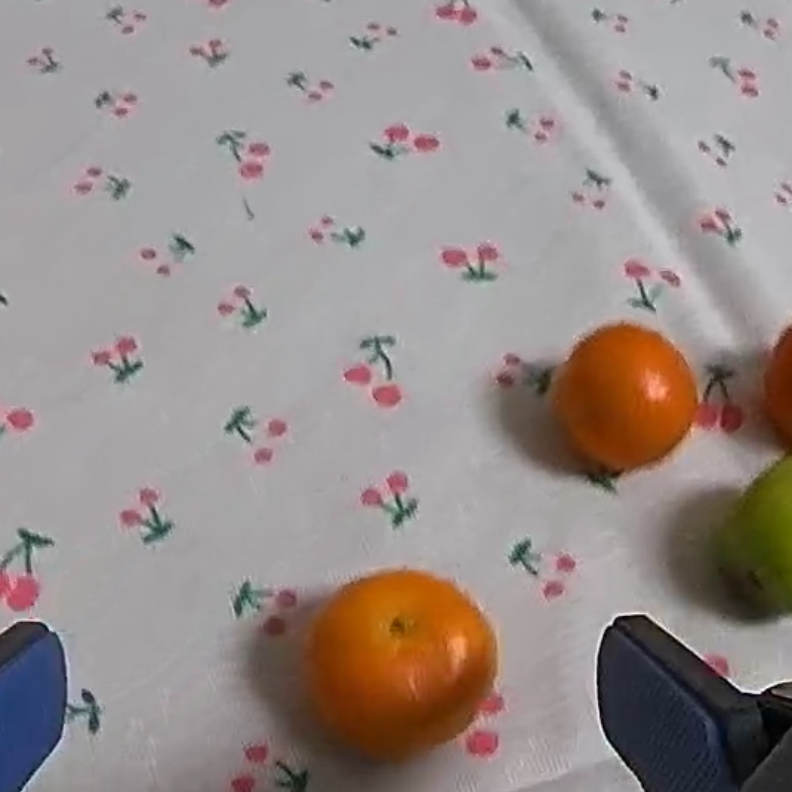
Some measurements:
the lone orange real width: 0.034 m.
